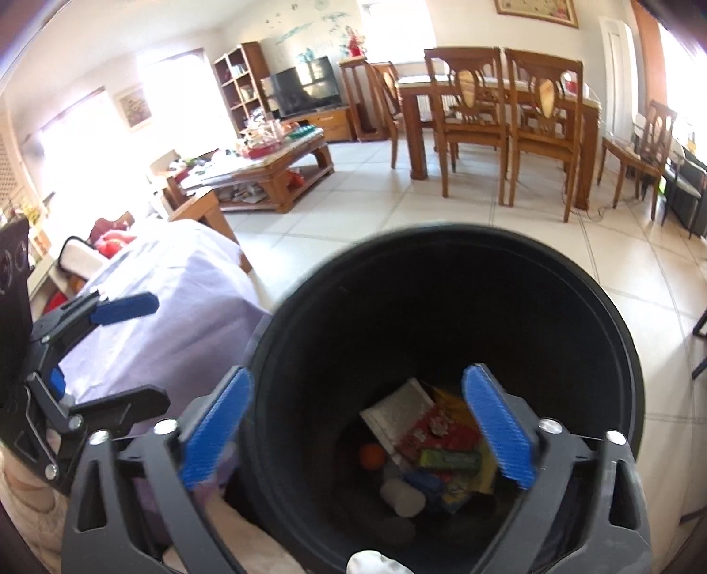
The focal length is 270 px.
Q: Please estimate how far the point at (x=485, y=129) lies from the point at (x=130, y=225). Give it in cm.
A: approx. 345.3 centimeters
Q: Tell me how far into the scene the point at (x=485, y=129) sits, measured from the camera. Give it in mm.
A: approx. 1273 millimeters
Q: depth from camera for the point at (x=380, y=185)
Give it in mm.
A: approx. 1954 millimeters
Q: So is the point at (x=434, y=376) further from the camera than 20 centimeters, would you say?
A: yes
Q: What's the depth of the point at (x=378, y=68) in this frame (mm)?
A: approx. 1606 millimeters
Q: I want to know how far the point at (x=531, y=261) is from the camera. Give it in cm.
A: approx. 18.9 centimeters
